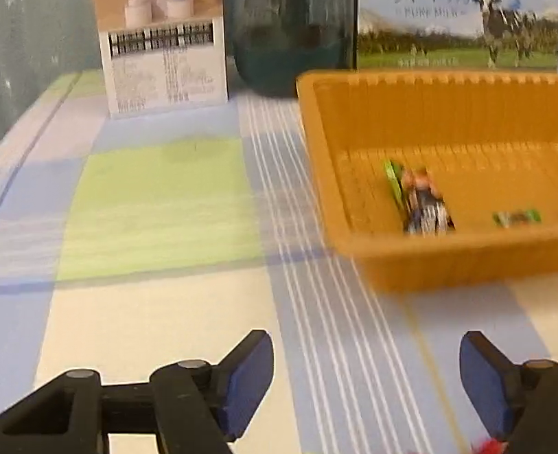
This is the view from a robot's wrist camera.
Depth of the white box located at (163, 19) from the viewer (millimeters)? About 484 mm
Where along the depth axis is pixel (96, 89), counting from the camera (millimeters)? About 605 mm
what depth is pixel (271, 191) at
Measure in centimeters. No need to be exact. About 40 cm
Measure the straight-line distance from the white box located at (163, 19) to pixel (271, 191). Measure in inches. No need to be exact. About 9 in
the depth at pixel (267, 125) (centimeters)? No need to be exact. About 49 cm
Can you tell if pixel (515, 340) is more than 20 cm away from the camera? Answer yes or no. Yes
